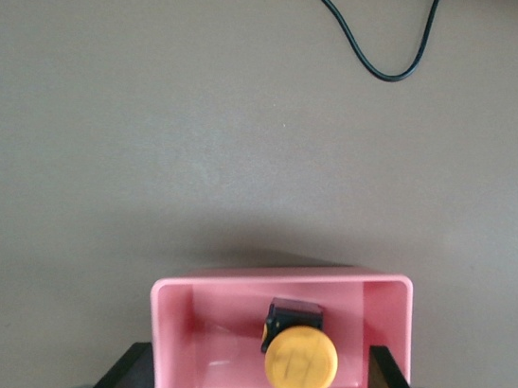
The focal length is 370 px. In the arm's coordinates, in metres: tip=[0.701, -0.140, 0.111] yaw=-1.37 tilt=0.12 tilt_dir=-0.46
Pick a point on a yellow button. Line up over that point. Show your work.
Yellow button: pixel (300, 361)
Going straight down, the gripper lands at: (261, 299)
Gap right in the picture ≈ 0.019 m
Gap up in the picture ≈ -0.015 m
Picture right, in the arm's axes = (cos(yaw), sin(yaw)) = (cos(-1.37), sin(-1.37)) = (0.199, -0.980)
Picture up, in the arm's axes = (-sin(yaw), cos(yaw)) = (0.980, 0.199)
Move = gap right × picture right + gap up × picture up = 0.019 × (0.199, -0.980) + (-0.015) × (0.980, 0.199) = (-0.011, -0.022) m
Goal = tip + move = (0.701, -0.140) + (-0.011, -0.022) = (0.690, -0.162) m
Distance to move = √((-0.011)² + (-0.022)²) = 0.025 m
Lined up to begin with (within 0.02 m)? 0.025 ≥ 0.02, so no
